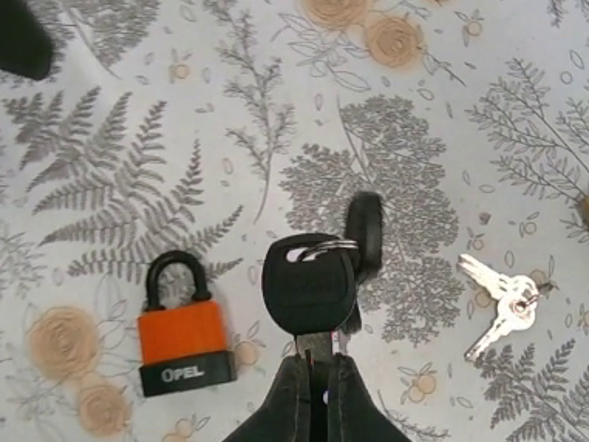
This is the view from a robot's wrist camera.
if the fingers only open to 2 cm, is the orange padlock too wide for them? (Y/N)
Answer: Y
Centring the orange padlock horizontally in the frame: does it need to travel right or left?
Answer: right
